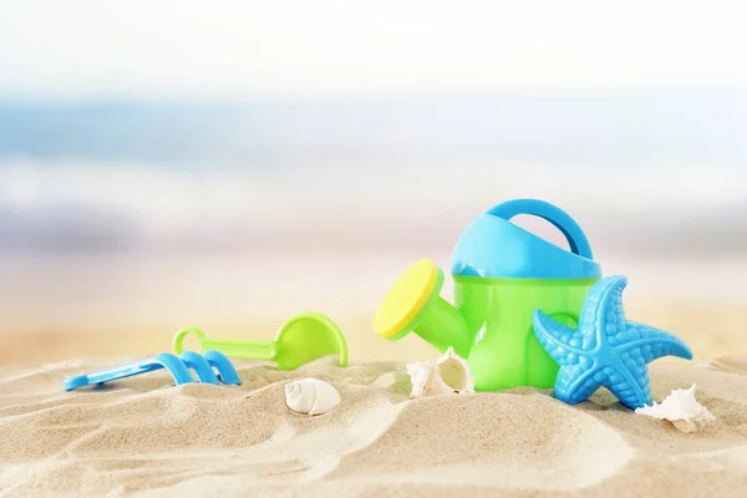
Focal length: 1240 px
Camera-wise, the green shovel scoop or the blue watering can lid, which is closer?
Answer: The blue watering can lid.
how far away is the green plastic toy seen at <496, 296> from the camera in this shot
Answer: 98.9 centimetres.
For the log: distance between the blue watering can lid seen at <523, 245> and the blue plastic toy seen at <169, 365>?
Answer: 31.6 centimetres.
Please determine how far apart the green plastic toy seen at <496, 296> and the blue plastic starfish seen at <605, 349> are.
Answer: 10.6 centimetres.
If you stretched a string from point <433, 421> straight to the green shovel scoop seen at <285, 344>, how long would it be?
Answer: 35.9 centimetres.
